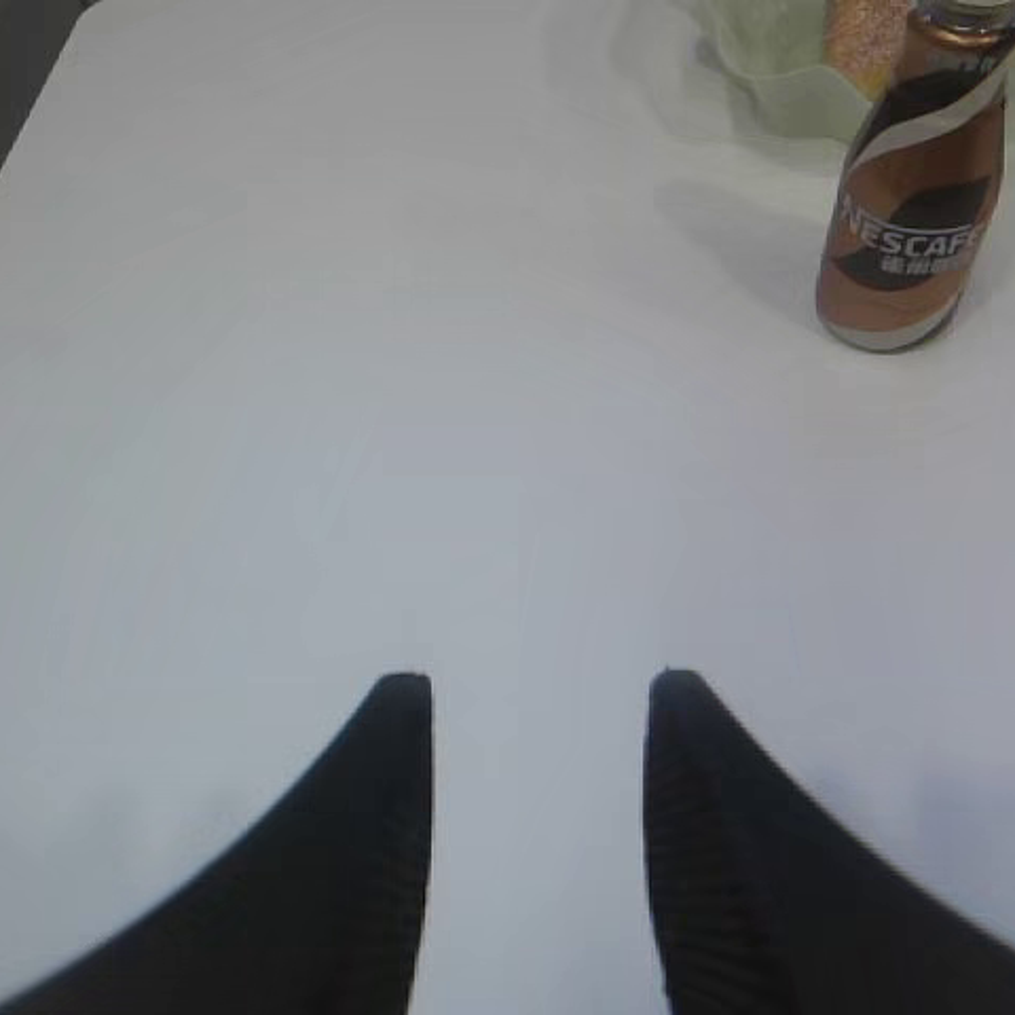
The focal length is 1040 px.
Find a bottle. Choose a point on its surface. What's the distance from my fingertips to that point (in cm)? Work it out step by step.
Where the fingertips would meet: at (539, 746), depth ~ 12.0 cm
Bottle: at (920, 185), depth ~ 37.6 cm
Forward = object depth - fingertip depth = 37.6 - 12.0 = 25.6 cm
Right of the fingertips ~ 14.2 cm
Down from the fingertips ~ -13.5 cm
Total distance = sqrt(forward**2 + right**2 + down**2) = sqrt(25.6**2 + 14.2**2 + (-13.5)**2) = 32.2 cm
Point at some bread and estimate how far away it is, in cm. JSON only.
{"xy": [863, 37], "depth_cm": 50.6}
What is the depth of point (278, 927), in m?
0.071
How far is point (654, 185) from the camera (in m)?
0.519
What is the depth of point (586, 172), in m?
0.529
